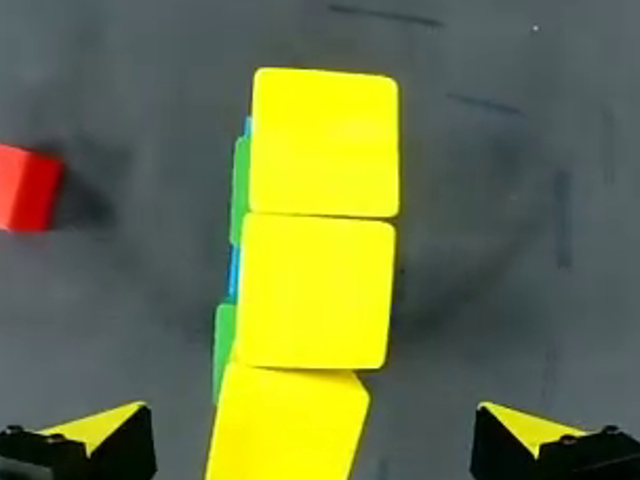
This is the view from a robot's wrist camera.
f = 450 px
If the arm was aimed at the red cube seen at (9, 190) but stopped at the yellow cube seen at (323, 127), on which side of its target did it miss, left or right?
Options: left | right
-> right
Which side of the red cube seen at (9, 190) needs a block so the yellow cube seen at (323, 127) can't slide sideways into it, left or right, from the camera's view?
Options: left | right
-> right
